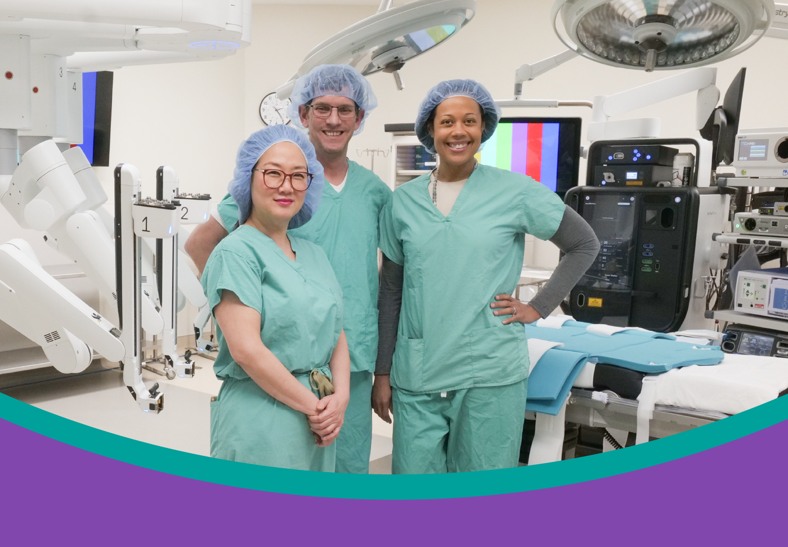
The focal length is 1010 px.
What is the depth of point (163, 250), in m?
3.04
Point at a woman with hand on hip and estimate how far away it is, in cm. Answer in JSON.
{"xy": [464, 291], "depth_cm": 291.9}
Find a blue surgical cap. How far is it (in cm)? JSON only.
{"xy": [252, 158], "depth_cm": 269.1}
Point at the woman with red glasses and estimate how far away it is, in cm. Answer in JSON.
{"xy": [276, 314], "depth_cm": 257.7}
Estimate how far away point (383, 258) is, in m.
3.11
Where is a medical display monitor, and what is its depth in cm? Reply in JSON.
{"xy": [537, 149], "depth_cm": 498.0}
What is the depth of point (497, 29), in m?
5.34
